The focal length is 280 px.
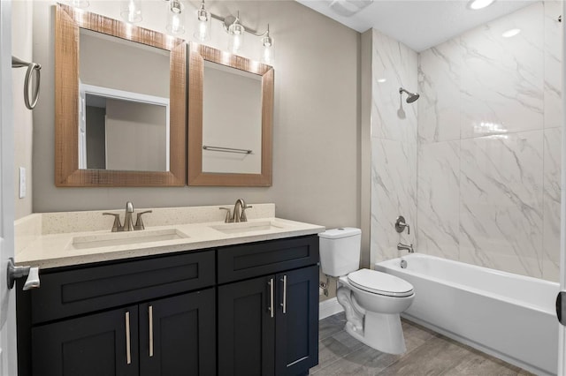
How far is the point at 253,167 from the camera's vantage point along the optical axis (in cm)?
207

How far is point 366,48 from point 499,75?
1207 mm

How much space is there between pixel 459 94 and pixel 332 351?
8.75ft

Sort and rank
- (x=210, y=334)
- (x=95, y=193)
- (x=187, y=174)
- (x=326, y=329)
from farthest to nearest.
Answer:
(x=326, y=329)
(x=187, y=174)
(x=95, y=193)
(x=210, y=334)

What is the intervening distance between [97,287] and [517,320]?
2.36 m

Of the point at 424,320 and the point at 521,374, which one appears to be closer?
the point at 521,374

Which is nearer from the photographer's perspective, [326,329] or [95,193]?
[95,193]

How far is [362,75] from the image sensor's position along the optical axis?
2.74 meters

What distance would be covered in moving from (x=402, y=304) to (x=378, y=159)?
1357 mm

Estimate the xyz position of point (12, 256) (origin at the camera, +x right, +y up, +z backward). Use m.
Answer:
(-0.63, -0.16, -0.65)

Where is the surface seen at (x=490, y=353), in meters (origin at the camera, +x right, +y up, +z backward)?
(1.43, -1.14, -1.91)

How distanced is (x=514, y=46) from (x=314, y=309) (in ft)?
9.14

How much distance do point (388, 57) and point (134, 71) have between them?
2.35 metres

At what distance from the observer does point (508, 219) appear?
2.43 meters

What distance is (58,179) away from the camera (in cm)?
140

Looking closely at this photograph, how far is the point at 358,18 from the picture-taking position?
2.50 metres

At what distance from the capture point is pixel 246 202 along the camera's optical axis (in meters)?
2.04

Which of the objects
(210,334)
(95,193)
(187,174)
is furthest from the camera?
(187,174)

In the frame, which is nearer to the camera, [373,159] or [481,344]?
[481,344]

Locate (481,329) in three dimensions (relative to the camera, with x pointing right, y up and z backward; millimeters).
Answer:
(1387, -992, -1930)

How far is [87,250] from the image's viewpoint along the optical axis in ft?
3.48

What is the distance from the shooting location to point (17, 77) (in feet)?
3.56

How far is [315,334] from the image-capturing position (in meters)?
1.64
